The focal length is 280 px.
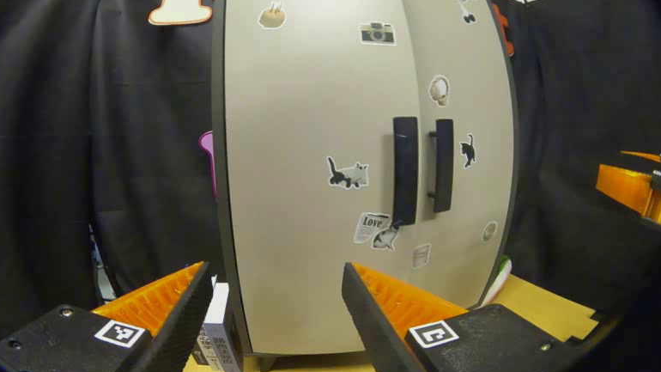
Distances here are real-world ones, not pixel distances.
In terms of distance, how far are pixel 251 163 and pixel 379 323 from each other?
274 mm

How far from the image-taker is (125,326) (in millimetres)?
63

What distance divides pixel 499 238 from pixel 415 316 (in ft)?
1.618

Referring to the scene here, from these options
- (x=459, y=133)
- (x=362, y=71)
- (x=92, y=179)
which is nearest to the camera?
(x=362, y=71)

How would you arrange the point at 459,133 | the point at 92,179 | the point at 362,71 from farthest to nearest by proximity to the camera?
the point at 92,179
the point at 459,133
the point at 362,71

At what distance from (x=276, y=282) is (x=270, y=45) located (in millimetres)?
365

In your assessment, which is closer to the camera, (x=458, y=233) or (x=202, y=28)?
(x=458, y=233)

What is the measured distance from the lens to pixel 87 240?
1.570 ft

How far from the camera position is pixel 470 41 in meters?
0.378

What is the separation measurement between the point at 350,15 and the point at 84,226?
75.6 cm

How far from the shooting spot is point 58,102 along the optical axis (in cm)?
35.1

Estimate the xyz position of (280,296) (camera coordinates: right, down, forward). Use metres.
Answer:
(-0.066, 0.190, 0.375)

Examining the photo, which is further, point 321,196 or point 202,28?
point 202,28

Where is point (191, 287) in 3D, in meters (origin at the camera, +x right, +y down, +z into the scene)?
(-0.063, 0.058, 0.112)

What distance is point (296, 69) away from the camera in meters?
0.307

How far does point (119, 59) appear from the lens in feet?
1.629

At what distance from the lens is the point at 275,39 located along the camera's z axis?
0.294 meters

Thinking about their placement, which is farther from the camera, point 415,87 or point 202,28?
point 202,28

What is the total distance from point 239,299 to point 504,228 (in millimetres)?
498

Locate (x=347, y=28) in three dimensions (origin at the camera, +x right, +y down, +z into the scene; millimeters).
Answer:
(31, -229, 304)

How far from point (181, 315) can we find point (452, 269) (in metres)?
0.479

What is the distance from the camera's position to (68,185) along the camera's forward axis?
0.409m

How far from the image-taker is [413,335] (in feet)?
0.256
